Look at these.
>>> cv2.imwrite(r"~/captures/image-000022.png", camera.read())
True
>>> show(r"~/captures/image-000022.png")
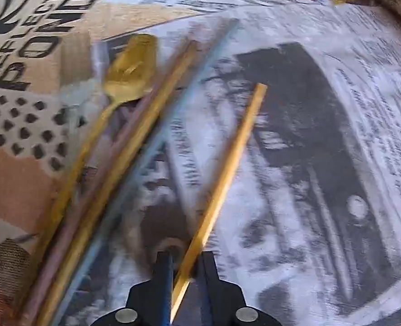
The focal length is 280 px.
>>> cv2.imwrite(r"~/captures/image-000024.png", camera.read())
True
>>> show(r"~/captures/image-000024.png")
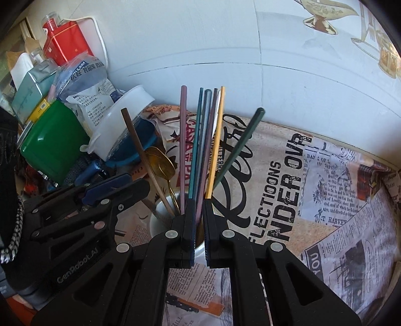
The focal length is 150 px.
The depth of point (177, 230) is 3.3in.
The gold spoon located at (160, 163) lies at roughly 7.1in from the camera.
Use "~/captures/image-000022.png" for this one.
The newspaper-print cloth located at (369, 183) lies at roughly 5.6in from the camera.
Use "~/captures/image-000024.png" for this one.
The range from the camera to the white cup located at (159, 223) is 7.6in.
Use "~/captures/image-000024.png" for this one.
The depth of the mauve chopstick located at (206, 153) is 5.5in.
